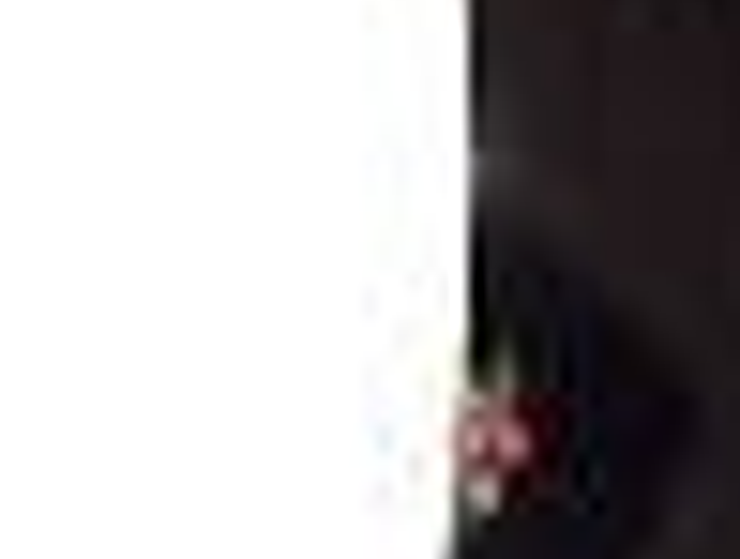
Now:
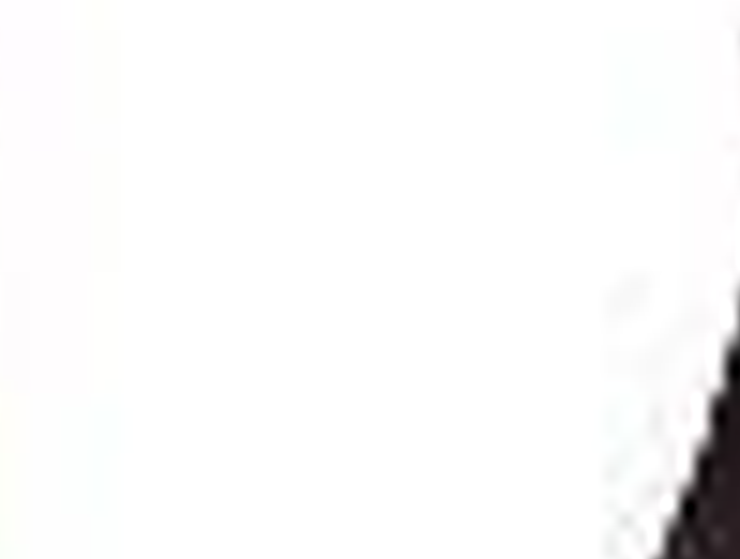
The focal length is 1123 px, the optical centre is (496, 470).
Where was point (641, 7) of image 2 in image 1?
[214, 106]
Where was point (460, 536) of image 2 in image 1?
out of view
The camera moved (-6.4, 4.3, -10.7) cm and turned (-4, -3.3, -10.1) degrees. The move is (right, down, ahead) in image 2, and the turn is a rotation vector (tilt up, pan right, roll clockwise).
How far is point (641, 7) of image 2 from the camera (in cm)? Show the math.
Match in image 1: (214, 106)
Lens distortion: too large to triangulate
Depth by eye ~ 28.8 cm
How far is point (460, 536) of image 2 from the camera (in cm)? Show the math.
Match in image 1: out of view, so can't triangulate
Depth by eye ~ 28.0 cm
